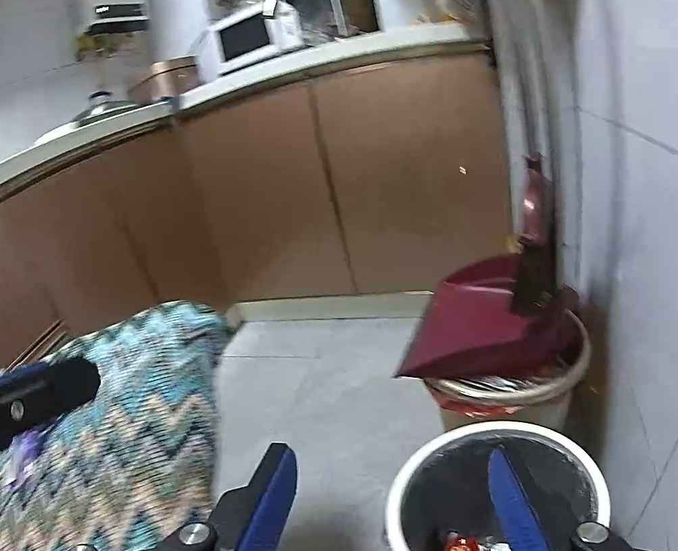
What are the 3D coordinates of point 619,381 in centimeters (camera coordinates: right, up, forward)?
(38.9, -13.6, 47.0)

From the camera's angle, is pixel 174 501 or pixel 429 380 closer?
pixel 174 501

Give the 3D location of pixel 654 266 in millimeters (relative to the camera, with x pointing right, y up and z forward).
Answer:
(326, 25, 344)

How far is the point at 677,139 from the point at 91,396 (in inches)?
17.14

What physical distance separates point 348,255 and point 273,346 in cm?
36.6

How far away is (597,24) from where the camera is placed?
1.372 ft

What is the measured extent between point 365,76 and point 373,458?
0.87m

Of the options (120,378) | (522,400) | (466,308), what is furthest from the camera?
(466,308)

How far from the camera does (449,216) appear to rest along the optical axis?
1.03 m

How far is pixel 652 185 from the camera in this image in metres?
0.34

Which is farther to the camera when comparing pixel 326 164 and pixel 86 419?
pixel 326 164

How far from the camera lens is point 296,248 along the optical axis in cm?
123.0

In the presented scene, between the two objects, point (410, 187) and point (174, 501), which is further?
point (410, 187)

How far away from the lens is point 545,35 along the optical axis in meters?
0.40

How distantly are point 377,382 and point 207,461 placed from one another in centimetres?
75.6

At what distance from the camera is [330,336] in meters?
1.24

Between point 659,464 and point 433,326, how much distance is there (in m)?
0.40

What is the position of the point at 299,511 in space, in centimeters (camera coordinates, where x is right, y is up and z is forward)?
(-8.7, -44.5, 70.2)

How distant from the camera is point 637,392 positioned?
385mm

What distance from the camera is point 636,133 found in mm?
364

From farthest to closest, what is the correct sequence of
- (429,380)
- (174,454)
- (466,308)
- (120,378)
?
1. (466,308)
2. (429,380)
3. (120,378)
4. (174,454)

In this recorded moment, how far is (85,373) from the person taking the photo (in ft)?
0.42

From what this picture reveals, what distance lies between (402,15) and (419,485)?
1466 mm
